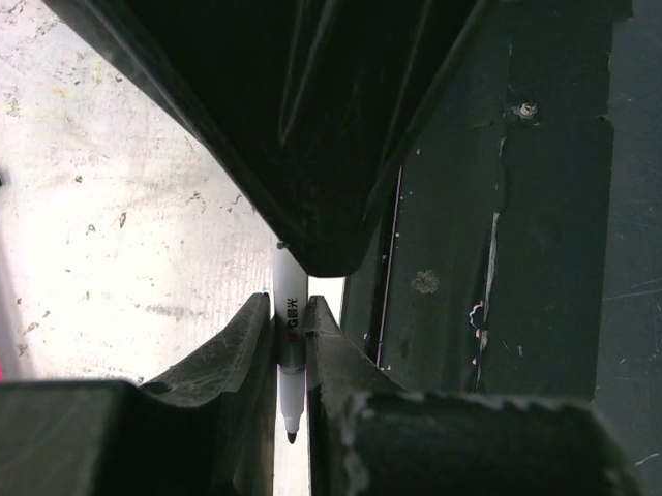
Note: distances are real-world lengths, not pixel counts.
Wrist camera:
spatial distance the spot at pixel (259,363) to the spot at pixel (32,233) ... 0.293 m.
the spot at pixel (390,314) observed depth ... 0.292 m.
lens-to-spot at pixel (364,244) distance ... 0.097 m.
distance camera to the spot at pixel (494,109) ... 0.302 m.
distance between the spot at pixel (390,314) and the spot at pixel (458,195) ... 0.090 m.
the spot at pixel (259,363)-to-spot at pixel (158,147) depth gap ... 0.220 m.
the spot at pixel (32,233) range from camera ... 0.301 m.
